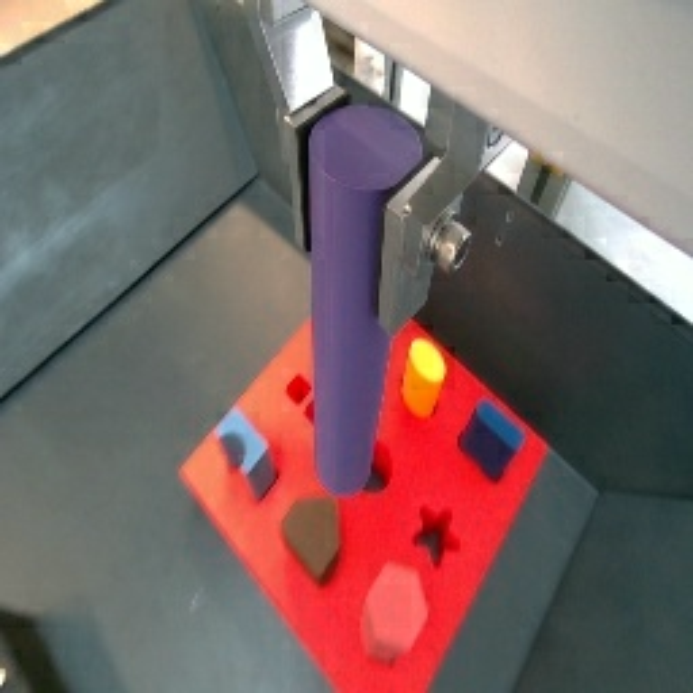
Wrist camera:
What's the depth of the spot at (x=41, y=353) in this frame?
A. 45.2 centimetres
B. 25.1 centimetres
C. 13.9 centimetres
A
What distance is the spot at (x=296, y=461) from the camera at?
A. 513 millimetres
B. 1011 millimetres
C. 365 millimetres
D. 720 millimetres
C
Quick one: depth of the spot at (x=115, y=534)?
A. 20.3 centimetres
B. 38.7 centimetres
B
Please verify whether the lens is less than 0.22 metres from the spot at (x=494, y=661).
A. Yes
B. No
B
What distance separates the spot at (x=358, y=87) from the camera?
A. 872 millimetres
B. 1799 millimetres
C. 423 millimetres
C
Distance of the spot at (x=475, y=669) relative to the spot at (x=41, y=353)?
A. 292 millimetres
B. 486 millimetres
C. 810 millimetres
B
